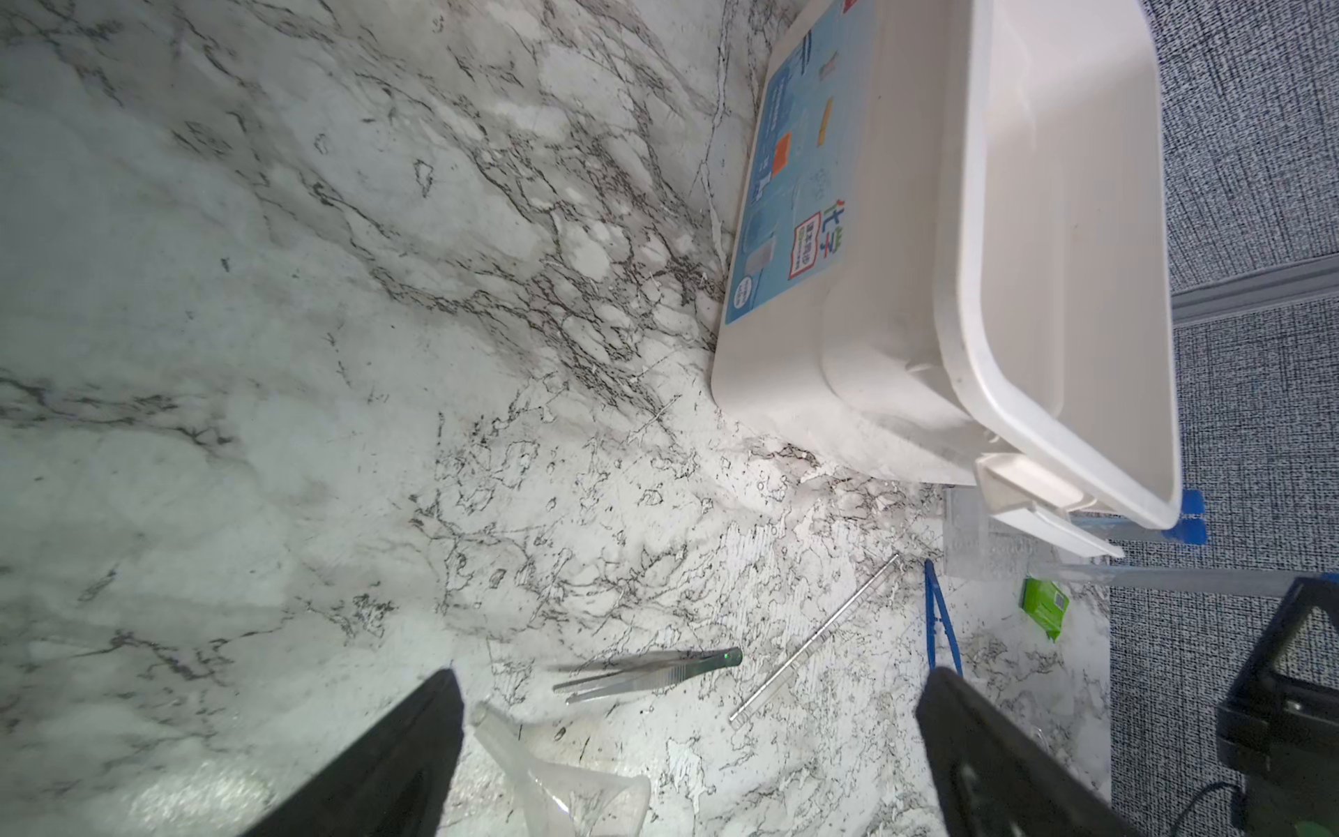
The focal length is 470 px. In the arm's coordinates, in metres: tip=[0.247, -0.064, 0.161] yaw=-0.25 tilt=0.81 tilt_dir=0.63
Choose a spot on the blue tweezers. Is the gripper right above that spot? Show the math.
Blue tweezers: pixel (932, 582)
Where the gripper would land: (501, 582)
Gap right in the picture ≈ 0.359 m
Gap up in the picture ≈ -0.034 m
Picture right, in the arm's axes = (cos(yaw), sin(yaw)) = (cos(-0.25), sin(-0.25)) = (0.969, -0.247)
Picture up, in the arm's axes = (-sin(yaw), cos(yaw)) = (0.247, 0.969)
Move = gap right · picture right + gap up · picture up = 0.359 · (0.969, -0.247) + (-0.034) · (0.247, 0.969) = (0.339, -0.122) m
Goal = tip + move = (0.247, -0.064) + (0.339, -0.122) = (0.586, -0.186) m
Distance to move = √(0.339² + (-0.122)²) = 0.360 m
Lined up (within 0.02 m)? 0.360 ≥ 0.02, so no
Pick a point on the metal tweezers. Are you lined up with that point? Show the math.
Metal tweezers: pixel (657, 675)
Where the gripper would land: (501, 582)
Gap right in the picture ≈ 0.085 m
Gap up in the picture ≈ -0.055 m
Picture right, in the arm's axes = (cos(yaw), sin(yaw)) = (cos(-0.25), sin(-0.25)) = (0.969, -0.247)
Picture up, in the arm's axes = (-sin(yaw), cos(yaw)) = (0.247, 0.969)
Move = gap right · picture right + gap up · picture up = 0.085 · (0.969, -0.247) + (-0.055) · (0.247, 0.969) = (0.069, -0.074) m
Goal = tip + move = (0.247, -0.064) + (0.069, -0.074) = (0.316, -0.138) m
Distance to move = √(0.069² + (-0.074)²) = 0.101 m
Lined up (within 0.02 m)? 0.101 ≥ 0.02, so no
